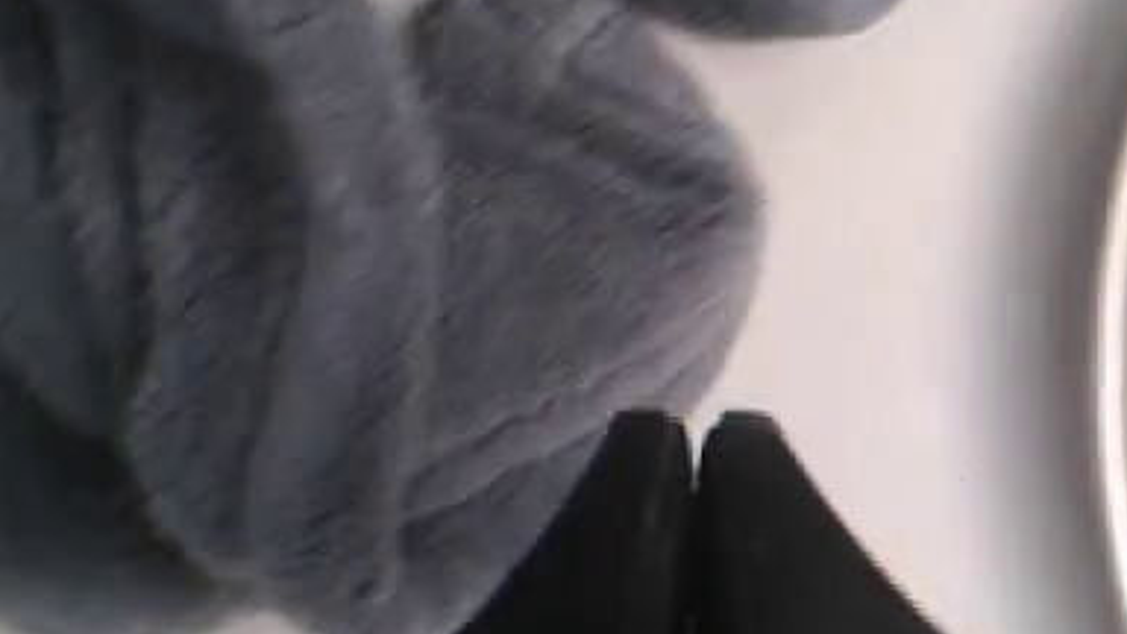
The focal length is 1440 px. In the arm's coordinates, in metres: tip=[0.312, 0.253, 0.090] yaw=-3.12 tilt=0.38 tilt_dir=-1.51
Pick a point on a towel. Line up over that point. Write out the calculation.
Towel: at (186, 289)
Spot straight below the gripper: (683, 424)
Gap right in the picture ≈ -0.064 m
Gap up in the picture ≈ 0.021 m
Picture right, in the arm's axes = (cos(yaw), sin(yaw)) = (cos(-3.12), sin(-3.12)) = (-1.000, -0.022)
Picture up, in the arm's axes = (-sin(yaw), cos(yaw)) = (0.022, -1.000)
Move = gap right × picture right + gap up × picture up = -0.064 × (-1.000, -0.022) + 0.021 × (0.022, -1.000) = (0.064, -0.020) m
Target = tip + move = (0.312, 0.253) + (0.064, -0.020) = (0.376, 0.233) m
Distance to move = √(0.064² + (-0.020)²) = 0.067 m
Lined up before the move (within 0.02 m)? 0.067 ≥ 0.02, so no
